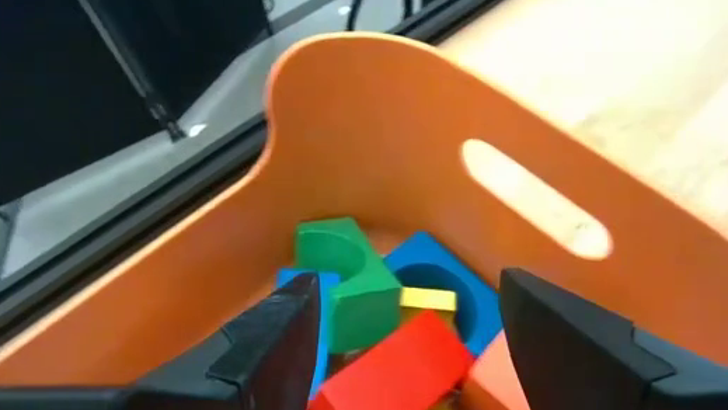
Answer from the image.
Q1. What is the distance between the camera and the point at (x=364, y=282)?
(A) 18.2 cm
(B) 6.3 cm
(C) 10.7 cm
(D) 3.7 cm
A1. A

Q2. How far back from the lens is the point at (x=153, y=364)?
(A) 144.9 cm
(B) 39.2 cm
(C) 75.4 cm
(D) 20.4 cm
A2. D

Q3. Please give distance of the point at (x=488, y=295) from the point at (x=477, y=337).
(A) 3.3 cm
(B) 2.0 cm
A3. B

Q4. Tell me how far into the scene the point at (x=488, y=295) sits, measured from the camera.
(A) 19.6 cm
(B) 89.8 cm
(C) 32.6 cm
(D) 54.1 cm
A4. A

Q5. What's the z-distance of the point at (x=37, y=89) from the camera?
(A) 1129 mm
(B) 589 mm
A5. A

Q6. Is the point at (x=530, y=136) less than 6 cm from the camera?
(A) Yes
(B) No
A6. B

